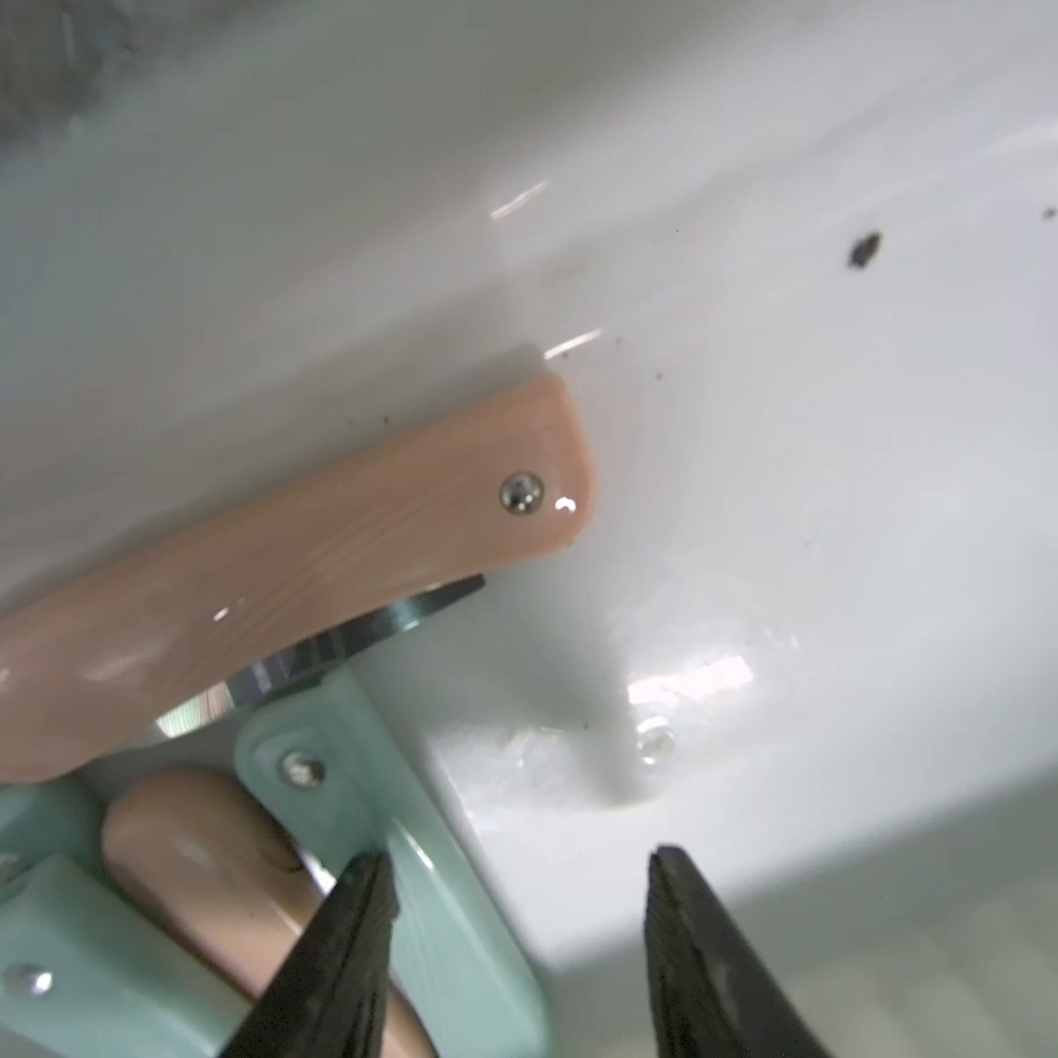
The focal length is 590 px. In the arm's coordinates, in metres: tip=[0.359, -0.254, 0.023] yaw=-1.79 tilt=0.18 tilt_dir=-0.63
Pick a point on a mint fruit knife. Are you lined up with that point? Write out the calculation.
Mint fruit knife: at (458, 935)
Spot straight below the gripper: (510, 821)
Gap right in the image: about -0.010 m
Gap up in the image: about -0.016 m
Image right, in the arm's axes = (cos(yaw), sin(yaw)) = (cos(-1.79), sin(-1.79)) = (-0.217, -0.976)
Image up, in the arm's axes = (-sin(yaw), cos(yaw)) = (0.976, -0.217)
Move = gap right * image right + gap up * image up = -0.010 * (-0.217, -0.976) + (-0.016) * (0.976, -0.217) = (-0.013, 0.013) m
Target = tip + move = (0.359, -0.254) + (-0.013, 0.013) = (0.346, -0.241) m
Length of the move = sqrt((-0.013)^2 + 0.013^2) = 0.018 m
Lined up (within 0.02 m)? 0.018 < 0.02, so yes
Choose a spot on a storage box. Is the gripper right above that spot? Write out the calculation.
Storage box: at (870, 413)
Spot straight below the gripper: (510, 821)
Gap right in the image: about 0.053 m
Gap up in the image: about 0.066 m
Image right, in the arm's axes = (cos(yaw), sin(yaw)) = (cos(-1.79), sin(-1.79)) = (-0.217, -0.976)
Image up, in the arm's axes = (-sin(yaw), cos(yaw)) = (0.976, -0.217)
Move = gap right * image right + gap up * image up = 0.053 * (-0.217, -0.976) + 0.066 * (0.976, -0.217) = (0.053, -0.066) m
Target = tip + move = (0.359, -0.254) + (0.053, -0.066) = (0.412, -0.320) m
Length of the move = sqrt(0.053^2 + (-0.066)^2) = 0.085 m
Lined up (within 0.02 m)? 0.085 >= 0.02, so no
